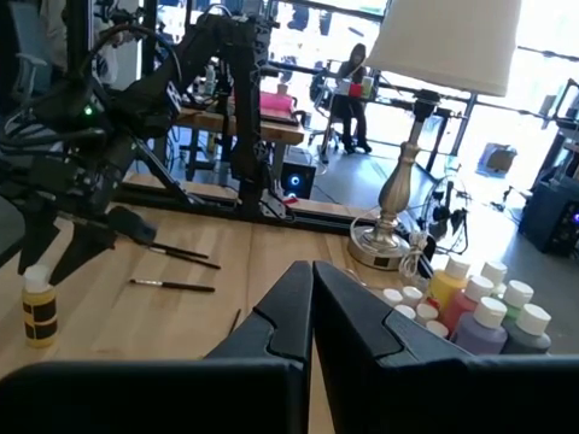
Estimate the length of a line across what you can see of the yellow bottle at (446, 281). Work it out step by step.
True span ≈ 6.4 cm
Opposite edges: (431, 299), (464, 262)
Apparent span = √((464 − 431)² + (299 − 262)²) = 50 px
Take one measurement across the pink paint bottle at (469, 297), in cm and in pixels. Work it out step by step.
True span ≈ 7.6 cm
Opposite edges: (444, 325), (486, 279)
Apparent span = √((486 − 444)² + (325 − 279)²) = 62 px
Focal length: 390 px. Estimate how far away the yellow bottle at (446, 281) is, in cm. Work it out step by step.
Distance from the camera = focal length × true span ÷ apparent span = 390 × 6.4 ÷ 50 = 49.9 cm
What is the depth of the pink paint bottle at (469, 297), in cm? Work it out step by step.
Distance from the camera = focal length × true span ÷ apparent span = 390 × 7.6 ÷ 62 = 47.8 cm
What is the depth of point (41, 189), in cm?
42.5
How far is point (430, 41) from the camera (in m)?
0.609
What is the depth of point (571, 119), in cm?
359.8
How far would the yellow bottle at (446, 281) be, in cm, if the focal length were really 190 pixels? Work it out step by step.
Distance from the camera = focal length × true span ÷ apparent span = 190 × 6.4 ÷ 50 = 24.3 cm
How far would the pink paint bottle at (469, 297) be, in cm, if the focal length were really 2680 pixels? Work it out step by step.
Distance from the camera = focal length × true span ÷ apparent span = 2680 × 7.6 ÷ 62 = 328.5 cm
